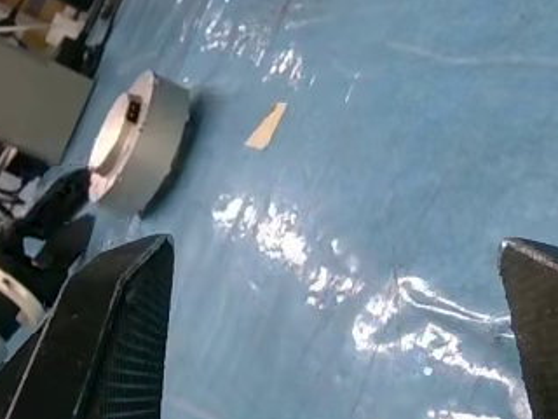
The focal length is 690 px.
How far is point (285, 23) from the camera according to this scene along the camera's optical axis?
348mm

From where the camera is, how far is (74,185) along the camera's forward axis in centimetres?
48.3

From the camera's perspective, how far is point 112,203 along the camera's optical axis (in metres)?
0.408

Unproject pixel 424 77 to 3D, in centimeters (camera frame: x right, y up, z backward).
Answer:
(4.7, 4.2, -22.2)

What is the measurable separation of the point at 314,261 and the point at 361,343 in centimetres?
4.6

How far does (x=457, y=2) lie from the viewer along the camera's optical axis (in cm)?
22.1

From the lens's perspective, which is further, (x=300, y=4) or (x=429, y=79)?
(x=300, y=4)

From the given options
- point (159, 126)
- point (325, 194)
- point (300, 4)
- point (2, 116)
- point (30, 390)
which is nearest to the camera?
point (30, 390)

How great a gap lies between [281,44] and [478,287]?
20.7cm

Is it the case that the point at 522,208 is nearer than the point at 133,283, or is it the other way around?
the point at 133,283

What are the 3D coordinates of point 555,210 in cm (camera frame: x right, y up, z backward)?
(6.2, 0.0, -15.7)

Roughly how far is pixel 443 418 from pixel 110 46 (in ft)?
2.655

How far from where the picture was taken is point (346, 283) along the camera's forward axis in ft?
0.702

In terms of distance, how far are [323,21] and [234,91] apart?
8.3 centimetres

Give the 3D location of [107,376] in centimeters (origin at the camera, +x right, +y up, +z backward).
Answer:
(-1.7, -1.6, -6.8)

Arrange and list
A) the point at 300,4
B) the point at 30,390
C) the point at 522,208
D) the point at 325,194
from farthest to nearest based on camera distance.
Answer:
the point at 300,4 → the point at 325,194 → the point at 522,208 → the point at 30,390

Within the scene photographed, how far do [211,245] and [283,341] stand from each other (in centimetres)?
9.4

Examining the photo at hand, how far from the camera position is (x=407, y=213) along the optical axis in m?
0.203

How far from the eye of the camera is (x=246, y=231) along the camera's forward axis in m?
0.293

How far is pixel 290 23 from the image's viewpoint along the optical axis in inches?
13.40

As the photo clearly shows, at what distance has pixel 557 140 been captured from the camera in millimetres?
165

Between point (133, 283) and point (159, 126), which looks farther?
point (159, 126)

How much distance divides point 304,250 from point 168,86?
0.655 feet
